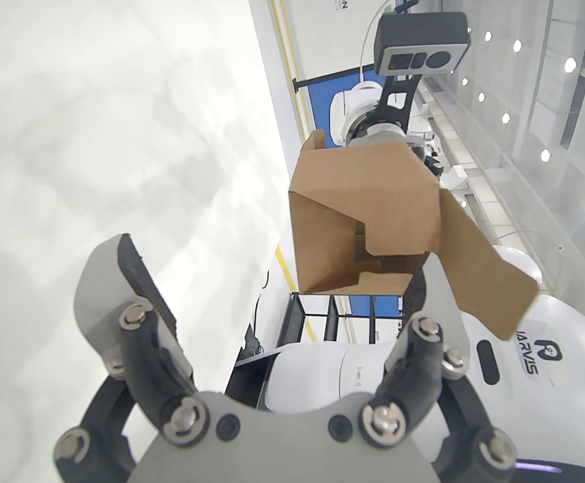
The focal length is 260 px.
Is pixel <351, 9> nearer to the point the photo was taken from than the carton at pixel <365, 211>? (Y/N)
N
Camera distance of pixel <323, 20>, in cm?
approx. 237 centimeters
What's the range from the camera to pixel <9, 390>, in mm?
approx. 154 millimeters
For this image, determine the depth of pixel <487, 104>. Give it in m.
approx. 5.04 meters
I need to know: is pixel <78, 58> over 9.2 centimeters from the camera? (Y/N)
Y
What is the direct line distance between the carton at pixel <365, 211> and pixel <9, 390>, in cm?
approx. 26 centimeters
